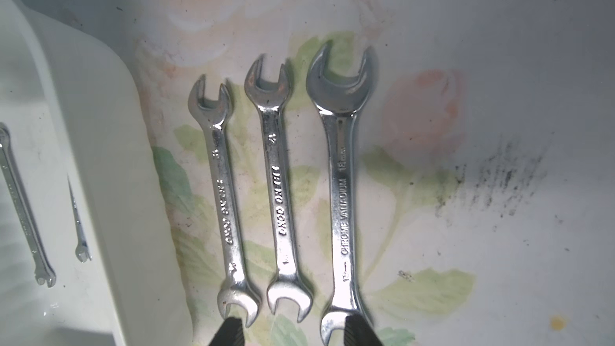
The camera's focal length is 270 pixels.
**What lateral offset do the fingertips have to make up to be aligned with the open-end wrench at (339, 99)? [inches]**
1.1 inches to the right

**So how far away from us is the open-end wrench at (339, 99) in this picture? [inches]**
~5.8 inches

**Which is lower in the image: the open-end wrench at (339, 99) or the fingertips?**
the fingertips

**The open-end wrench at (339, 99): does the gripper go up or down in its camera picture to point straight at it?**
up

